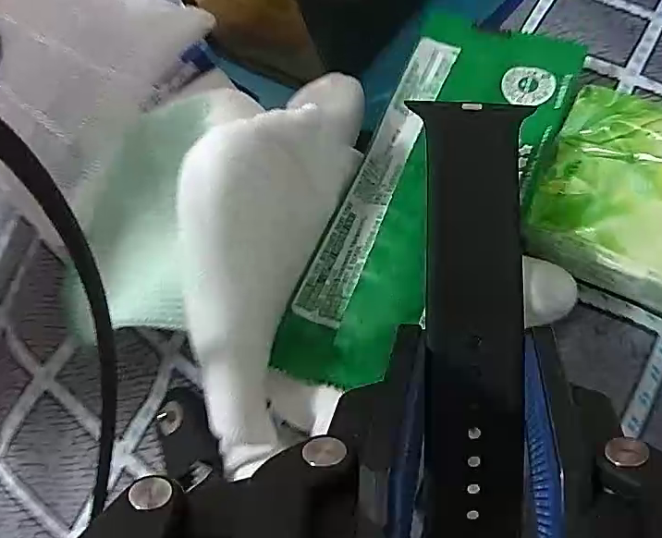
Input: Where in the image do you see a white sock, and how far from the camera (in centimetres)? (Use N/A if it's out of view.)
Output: (x=250, y=199), 12.8 cm
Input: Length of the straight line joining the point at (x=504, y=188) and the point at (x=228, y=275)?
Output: 6.4 cm
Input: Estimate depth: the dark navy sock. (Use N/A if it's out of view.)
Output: N/A
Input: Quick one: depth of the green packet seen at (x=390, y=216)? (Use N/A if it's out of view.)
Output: 14.5 cm
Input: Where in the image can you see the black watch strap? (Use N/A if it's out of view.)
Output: (x=471, y=216)
